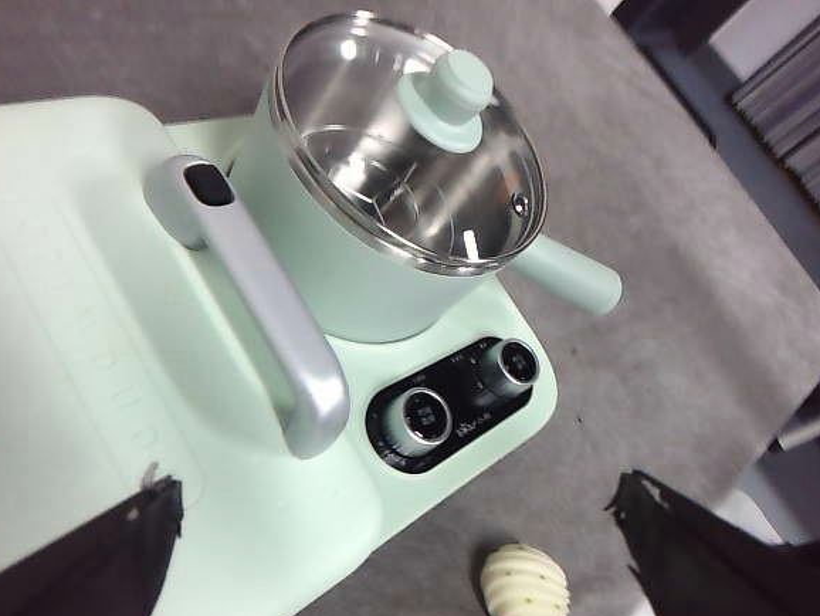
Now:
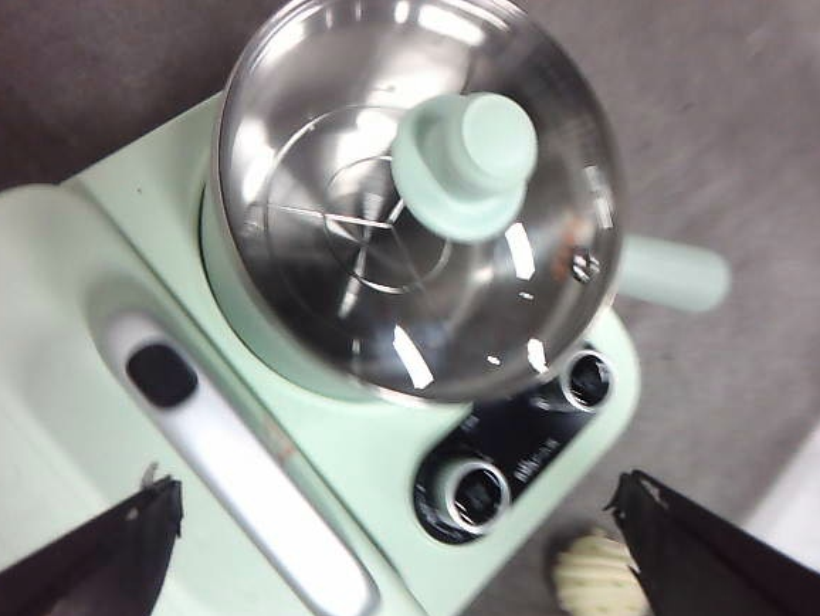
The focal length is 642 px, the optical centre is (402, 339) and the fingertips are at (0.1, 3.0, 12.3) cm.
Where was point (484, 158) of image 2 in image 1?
[464, 75]
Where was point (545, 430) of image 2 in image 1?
[480, 406]
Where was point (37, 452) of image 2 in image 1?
[79, 246]
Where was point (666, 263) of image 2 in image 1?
[569, 263]
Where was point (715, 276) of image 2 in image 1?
[609, 281]
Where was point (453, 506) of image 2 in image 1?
[403, 419]
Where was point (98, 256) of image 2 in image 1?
[159, 147]
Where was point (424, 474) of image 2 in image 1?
[377, 404]
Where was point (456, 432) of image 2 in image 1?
[405, 380]
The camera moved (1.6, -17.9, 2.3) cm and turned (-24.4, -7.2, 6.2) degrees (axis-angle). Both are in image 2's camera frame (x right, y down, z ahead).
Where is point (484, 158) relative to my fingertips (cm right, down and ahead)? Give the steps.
In image 1: (464, 75)
Lens distortion: small
With the camera's turn undone = (464, 75) rotated by (24.4, 7.2, -6.2) degrees = (526, -369)
Disparity in y = -369 - 158 = -527 px
Pixels from centre = -369 - 339 = -708 px
Depth = (focal length * move down - pixels from centre * move ahead) / disparity = (642 * (-17.9) - (-708) * 2.3) / (-527) = (-11491.8 - (-1628.4)) / (-527) = -9863.4 / (-527) = 18.7 cm
Right of the camera = (x - centre x) * depth / focal length = (484 - 402) * 18.7 / 642 = 2.4 cm
Down from the camera = (y - centre y) * depth / focal length = (158 - 339) * 18.7 / 642 = -5.3 cm
Offset = (right, down, depth) - fingertips = (2.4, -5.3, 18.7) - (0.1, 3.0, 12.3) = (2.3, -8.3, 6.4) cm
Is that point where the fingertips would close? no
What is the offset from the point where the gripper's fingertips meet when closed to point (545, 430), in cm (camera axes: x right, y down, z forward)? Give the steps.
In image 1: (480, 406)
Lens distortion: small
With the camera's turn undone = (480, 406) rotated by (24.4, 7.2, -6.2) degrees = (563, 109)
Disparity in y = 109 - 430 = -321 px
Pixels from centre = 109 - 339 = -230 px
Depth = (focal length * move down - pixels from centre * move ahead) / disparity = (642 * (-17.9) - (-230) * 2.3) / (-321) = (-11491.8 - (-529)) / (-321) = -10962.8 / (-321) = 34.2 cm
Right of the camera = (x - centre x) * depth / focal length = (545 - 402) * 34.2 / 642 = 7.6 cm
Down from the camera = (y - centre y) * depth / focal length = (430 - 339) * 34.2 / 642 = 4.8 cm
Offset = (right, down, depth) - fingertips = (7.6, 4.8, 34.2) - (0.1, 3.0, 12.3) = (7.5, 1.8, 21.9) cm
Is that point where the fingertips would close? no
